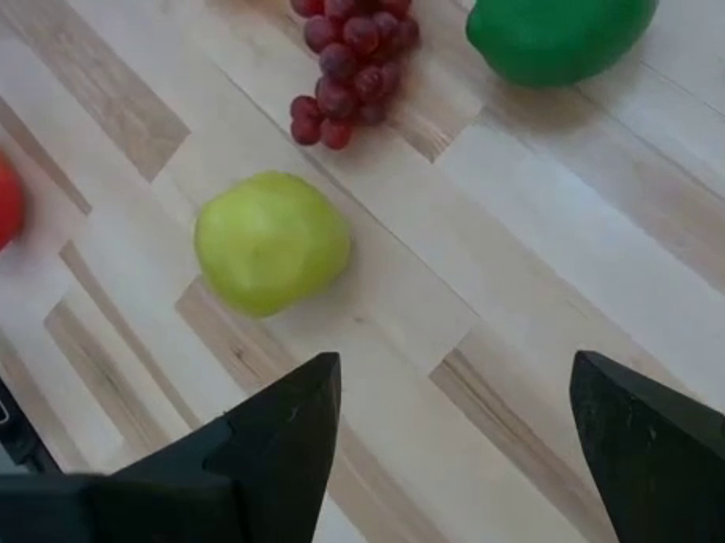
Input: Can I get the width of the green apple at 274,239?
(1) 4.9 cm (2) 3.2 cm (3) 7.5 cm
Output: (3)
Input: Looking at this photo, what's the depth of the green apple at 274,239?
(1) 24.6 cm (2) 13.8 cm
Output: (1)
